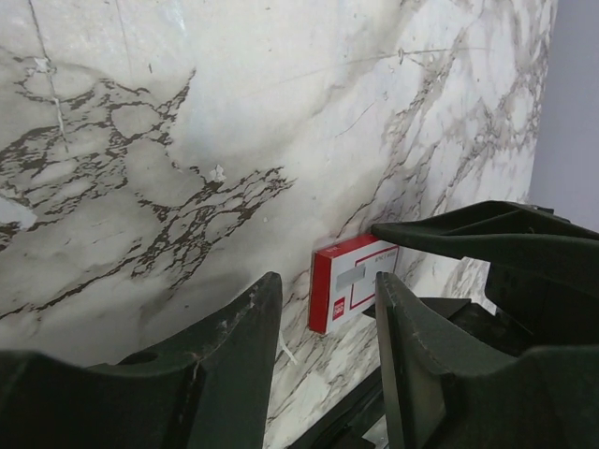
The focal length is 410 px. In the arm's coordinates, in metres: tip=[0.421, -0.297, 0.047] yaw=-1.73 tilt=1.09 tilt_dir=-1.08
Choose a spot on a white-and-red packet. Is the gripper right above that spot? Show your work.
White-and-red packet: pixel (350, 262)
Going straight down, the gripper lands at: (273, 264)
Error right in the picture ≈ 0.043 m
Error up in the picture ≈ -0.011 m
Picture right, in the arm's axes = (cos(yaw), sin(yaw)) = (cos(-1.73), sin(-1.73)) = (-0.159, -0.987)
Picture up, in the arm's axes = (-sin(yaw), cos(yaw)) = (0.987, -0.159)
Move = error right × picture right + error up × picture up = 0.043 × (-0.159, -0.987) + (-0.011) × (0.987, -0.159) = (-0.018, -0.041) m
Goal = tip + move = (0.421, -0.297) + (-0.018, -0.041) = (0.403, -0.338) m
Length of the move = √((-0.018)² + (-0.041)²) = 0.045 m
Lined up (within 0.02 m)? 0.045 ≥ 0.02, so no
